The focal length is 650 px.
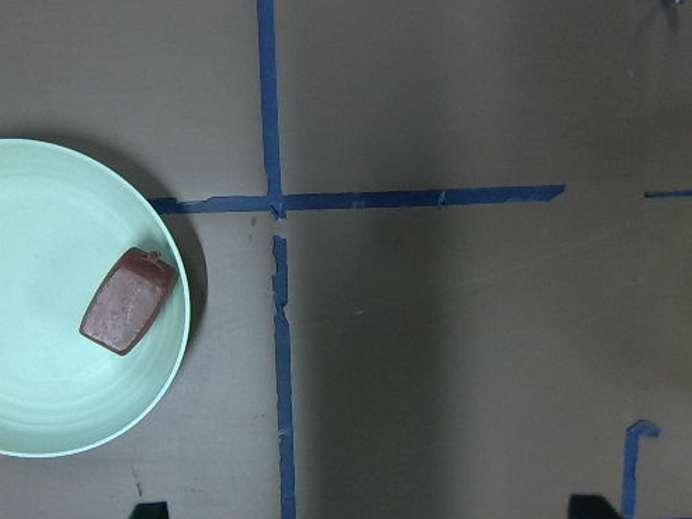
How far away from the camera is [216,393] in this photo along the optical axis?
434 millimetres

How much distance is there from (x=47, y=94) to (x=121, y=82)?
0.047 m

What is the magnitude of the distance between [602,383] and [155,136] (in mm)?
339

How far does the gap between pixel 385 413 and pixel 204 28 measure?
0.900 feet

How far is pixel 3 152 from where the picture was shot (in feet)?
1.242

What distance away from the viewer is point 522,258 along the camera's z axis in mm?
434

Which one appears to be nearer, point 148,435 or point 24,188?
point 24,188

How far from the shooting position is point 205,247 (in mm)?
418

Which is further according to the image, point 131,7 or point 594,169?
point 594,169

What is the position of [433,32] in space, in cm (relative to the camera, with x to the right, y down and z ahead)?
(5.3, -13.9, 40.7)

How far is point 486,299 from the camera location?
1.431 ft

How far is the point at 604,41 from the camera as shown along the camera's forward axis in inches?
16.34

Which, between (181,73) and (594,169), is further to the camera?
(594,169)

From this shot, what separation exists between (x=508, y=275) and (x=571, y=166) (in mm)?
80

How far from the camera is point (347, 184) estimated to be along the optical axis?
0.418 metres

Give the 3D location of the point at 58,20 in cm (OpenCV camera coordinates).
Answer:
(-17.4, -14.4, 39.0)

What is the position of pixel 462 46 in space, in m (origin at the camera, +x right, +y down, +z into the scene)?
(0.071, -0.131, 0.410)

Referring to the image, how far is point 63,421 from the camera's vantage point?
41.6cm

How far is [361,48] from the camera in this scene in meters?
0.406

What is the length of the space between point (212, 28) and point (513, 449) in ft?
1.119

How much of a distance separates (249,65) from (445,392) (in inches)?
9.81
